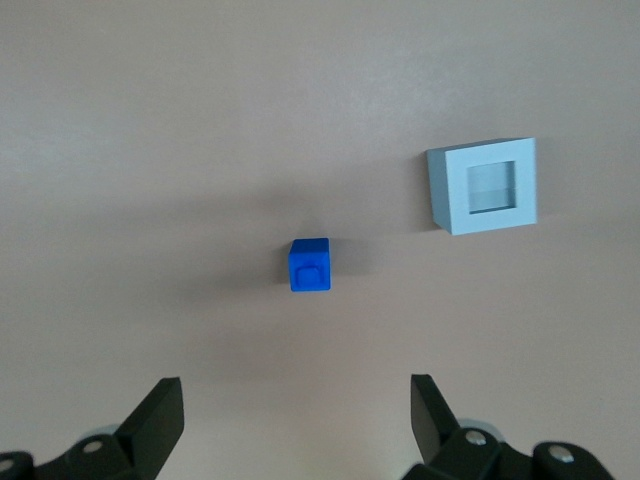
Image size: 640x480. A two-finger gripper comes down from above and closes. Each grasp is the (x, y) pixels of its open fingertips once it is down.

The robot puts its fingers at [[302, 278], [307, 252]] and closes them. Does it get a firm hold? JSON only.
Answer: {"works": false, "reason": "too_narrow"}

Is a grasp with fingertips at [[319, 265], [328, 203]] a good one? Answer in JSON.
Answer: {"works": false, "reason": "finger_hits_object"}

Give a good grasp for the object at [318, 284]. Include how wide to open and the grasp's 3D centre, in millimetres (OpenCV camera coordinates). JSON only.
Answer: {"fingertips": [[282, 266], [338, 263]], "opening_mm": 66, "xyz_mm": [-16, 28, 449]}

